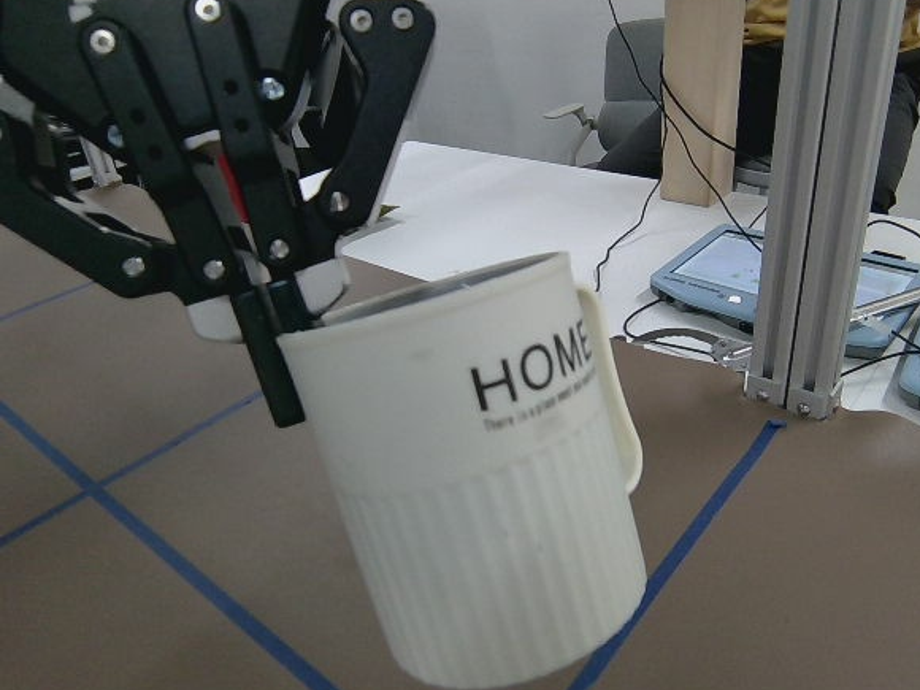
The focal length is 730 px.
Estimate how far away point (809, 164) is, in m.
0.48
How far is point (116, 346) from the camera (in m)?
0.76
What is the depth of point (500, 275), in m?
0.21
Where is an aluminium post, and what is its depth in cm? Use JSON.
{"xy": [835, 173], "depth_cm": 47.8}
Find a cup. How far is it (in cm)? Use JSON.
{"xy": [492, 476], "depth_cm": 19.6}
